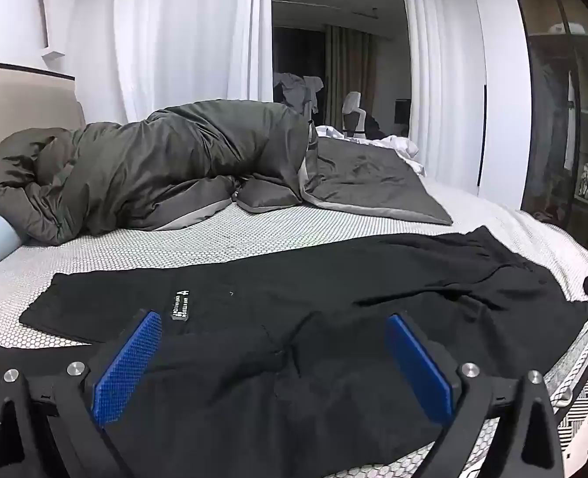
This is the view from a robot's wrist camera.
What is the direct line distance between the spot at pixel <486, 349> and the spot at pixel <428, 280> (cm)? 20.0 cm
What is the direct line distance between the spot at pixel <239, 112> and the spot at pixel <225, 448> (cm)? 102.2 cm
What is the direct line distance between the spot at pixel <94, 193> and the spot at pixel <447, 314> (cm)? 85.2 cm
